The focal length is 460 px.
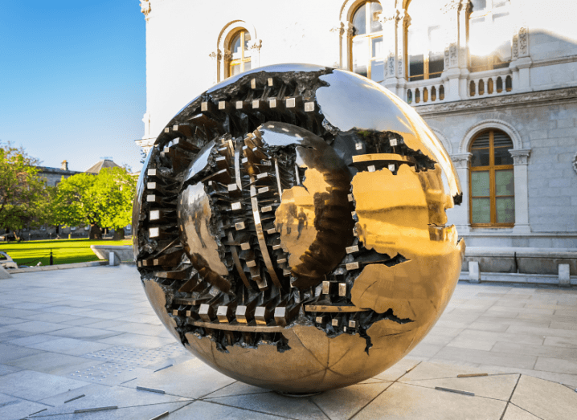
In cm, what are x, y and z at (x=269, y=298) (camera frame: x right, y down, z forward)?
(-13, 59, 303)

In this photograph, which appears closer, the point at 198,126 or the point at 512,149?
the point at 198,126

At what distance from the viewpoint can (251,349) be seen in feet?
9.82

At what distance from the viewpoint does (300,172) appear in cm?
289

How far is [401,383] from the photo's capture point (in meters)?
3.88

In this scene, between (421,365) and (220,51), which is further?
(220,51)

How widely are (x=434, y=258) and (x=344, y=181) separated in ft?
2.52

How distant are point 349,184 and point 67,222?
48.3 meters

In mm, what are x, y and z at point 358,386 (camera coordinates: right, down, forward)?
(581, 1460, 3760)

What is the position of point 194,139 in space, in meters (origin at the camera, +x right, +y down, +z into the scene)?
(-0.71, -0.54, 3.46)

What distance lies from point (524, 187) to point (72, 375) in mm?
14829

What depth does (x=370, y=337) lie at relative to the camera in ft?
9.53

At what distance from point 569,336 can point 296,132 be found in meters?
5.48

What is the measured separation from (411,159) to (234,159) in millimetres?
1184

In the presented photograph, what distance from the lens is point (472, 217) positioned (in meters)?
16.4

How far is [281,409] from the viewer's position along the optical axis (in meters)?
3.30

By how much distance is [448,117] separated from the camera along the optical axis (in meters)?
16.2

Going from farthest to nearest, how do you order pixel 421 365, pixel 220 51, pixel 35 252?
1. pixel 35 252
2. pixel 220 51
3. pixel 421 365

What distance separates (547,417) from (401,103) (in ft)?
8.03

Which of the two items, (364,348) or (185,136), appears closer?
(364,348)

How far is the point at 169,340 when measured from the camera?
623cm

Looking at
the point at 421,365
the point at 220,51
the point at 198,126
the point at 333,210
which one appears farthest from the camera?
the point at 220,51

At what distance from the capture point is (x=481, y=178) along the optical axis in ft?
53.5
